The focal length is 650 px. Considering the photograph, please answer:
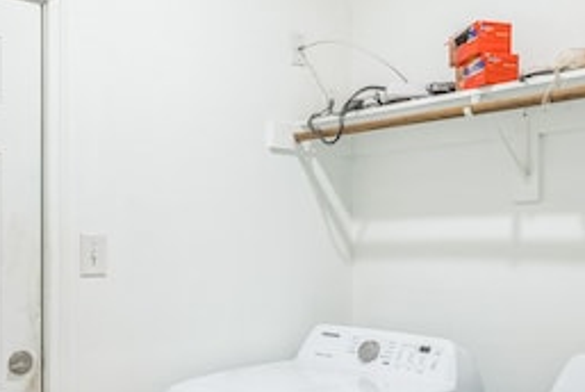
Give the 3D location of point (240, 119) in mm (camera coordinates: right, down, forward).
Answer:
(-182, -254, 2346)

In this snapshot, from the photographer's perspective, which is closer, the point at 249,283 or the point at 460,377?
the point at 460,377

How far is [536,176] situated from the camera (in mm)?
2078

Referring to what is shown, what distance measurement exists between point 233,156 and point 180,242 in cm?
37

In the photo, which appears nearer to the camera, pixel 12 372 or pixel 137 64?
pixel 12 372

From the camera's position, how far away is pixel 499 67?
202 centimetres

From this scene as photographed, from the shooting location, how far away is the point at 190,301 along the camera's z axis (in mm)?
2133

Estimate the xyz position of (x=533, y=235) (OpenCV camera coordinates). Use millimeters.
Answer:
(770, 136, 2077)

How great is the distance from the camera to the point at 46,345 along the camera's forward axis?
1824mm

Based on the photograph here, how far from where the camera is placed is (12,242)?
5.93ft

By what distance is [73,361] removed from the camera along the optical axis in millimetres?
1846

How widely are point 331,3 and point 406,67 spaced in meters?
0.42

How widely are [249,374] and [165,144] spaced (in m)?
0.78

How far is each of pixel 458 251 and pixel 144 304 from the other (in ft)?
3.55

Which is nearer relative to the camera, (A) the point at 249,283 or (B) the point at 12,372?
(B) the point at 12,372

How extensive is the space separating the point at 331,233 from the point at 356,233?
12 cm

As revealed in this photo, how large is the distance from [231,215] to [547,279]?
1.06 meters

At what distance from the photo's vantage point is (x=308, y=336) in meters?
2.37

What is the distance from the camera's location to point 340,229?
2.61 metres

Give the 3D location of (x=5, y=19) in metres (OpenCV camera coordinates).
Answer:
(-0.78, -0.47, 1.86)

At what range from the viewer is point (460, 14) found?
7.79ft
